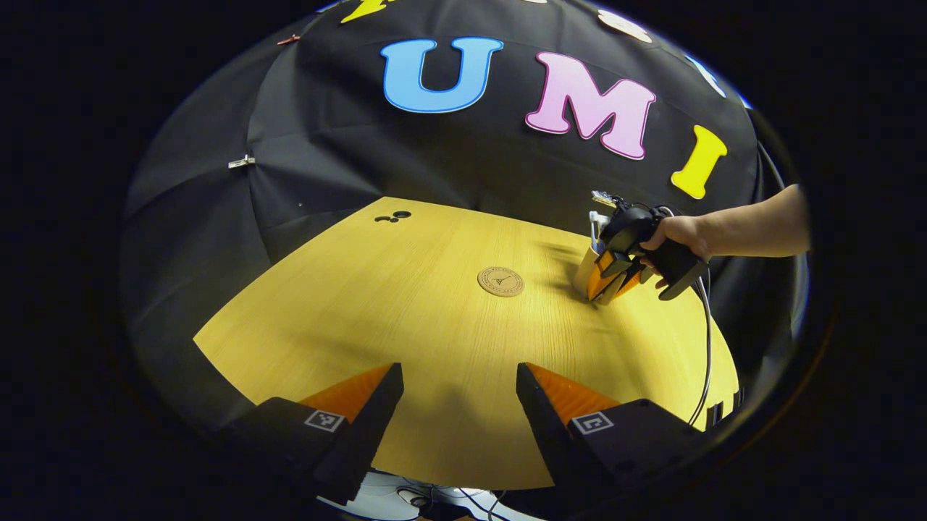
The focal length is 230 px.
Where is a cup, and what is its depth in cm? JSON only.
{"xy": [584, 265], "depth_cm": 41.3}
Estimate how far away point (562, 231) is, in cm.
72.0
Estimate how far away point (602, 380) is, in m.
0.250
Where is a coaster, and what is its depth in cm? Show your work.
Pixel: (500, 281)
Opposite edges: (477, 275), (523, 288)
Apparent span = √((523 − 477)² + (288 − 275)²) = 48 px
Real span ≈ 9.4 cm
Depth = focal length × real span ÷ apparent span = 230 × 9.4 ÷ 48 = 45.0 cm
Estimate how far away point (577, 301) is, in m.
0.409
